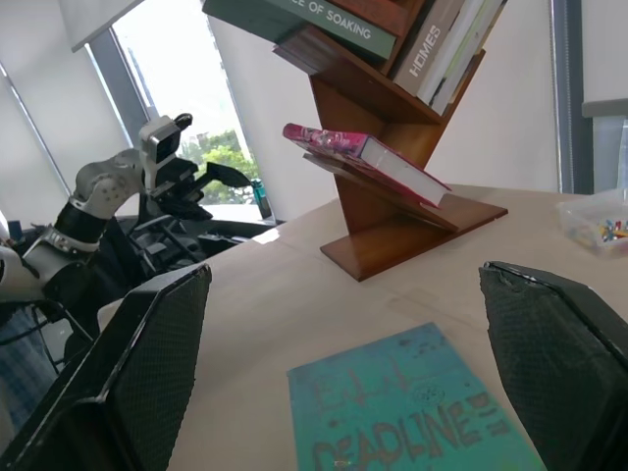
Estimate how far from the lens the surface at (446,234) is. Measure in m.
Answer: Around 0.603 m.
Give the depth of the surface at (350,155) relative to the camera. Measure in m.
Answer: 0.448 m or so.
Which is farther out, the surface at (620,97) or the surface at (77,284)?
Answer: The farther one is the surface at (620,97).
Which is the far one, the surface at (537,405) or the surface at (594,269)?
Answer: The more distant is the surface at (594,269).
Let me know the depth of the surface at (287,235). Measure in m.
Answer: About 0.837 m.
